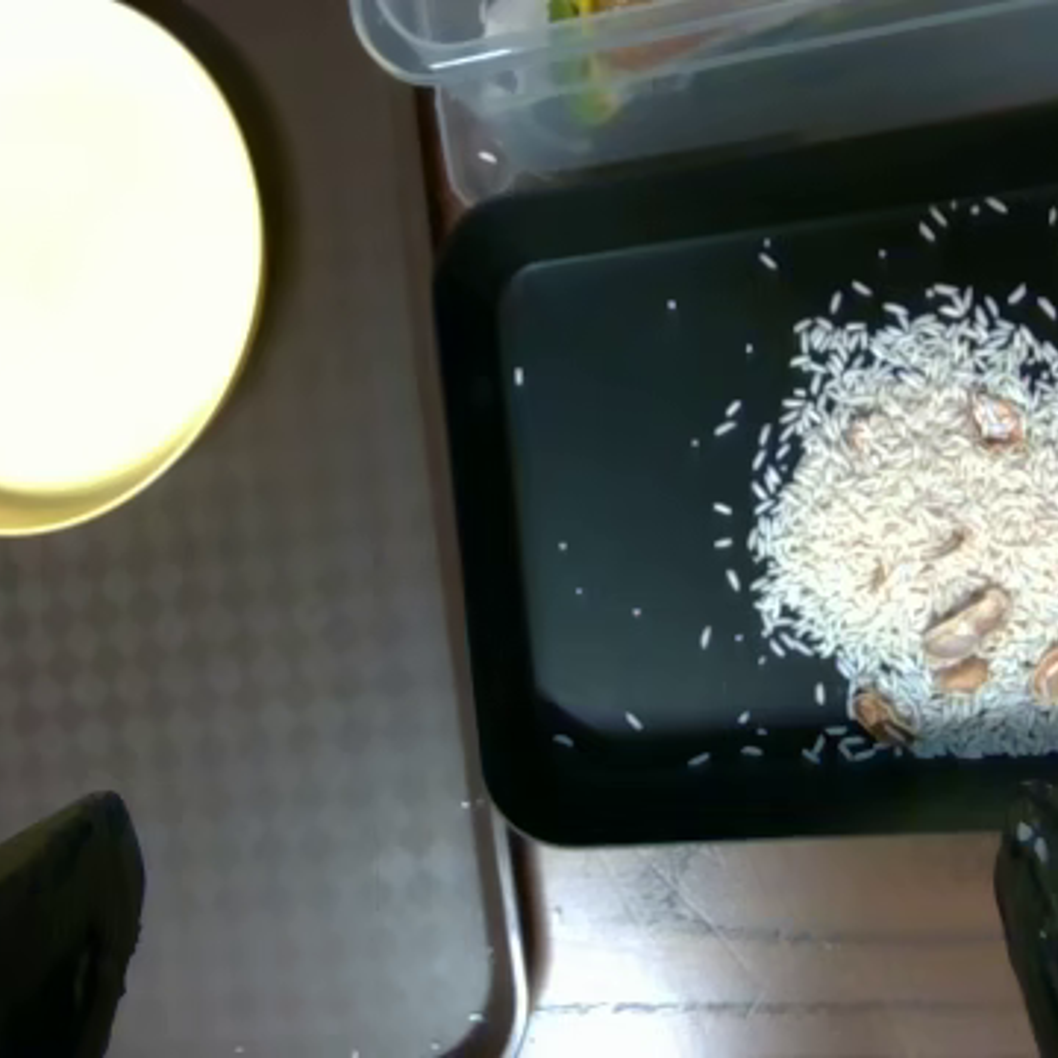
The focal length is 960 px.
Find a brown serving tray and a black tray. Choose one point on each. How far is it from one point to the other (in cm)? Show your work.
Brown serving tray: pixel (189, 656), depth: about 33.0 cm
Black tray: pixel (589, 283), depth: about 30.2 cm
Offset across the image: about 18.4 cm
Depth offset = 33.0 - 30.2 = 2.8 cm
Straight-line distance = sqrt(offset across the image^2 + depth offset^2) = sqrt(18.4^2 + 2.8^2) = 18.6 cm
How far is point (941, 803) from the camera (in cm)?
26.7
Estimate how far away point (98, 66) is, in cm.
33.1
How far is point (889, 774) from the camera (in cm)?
28.3
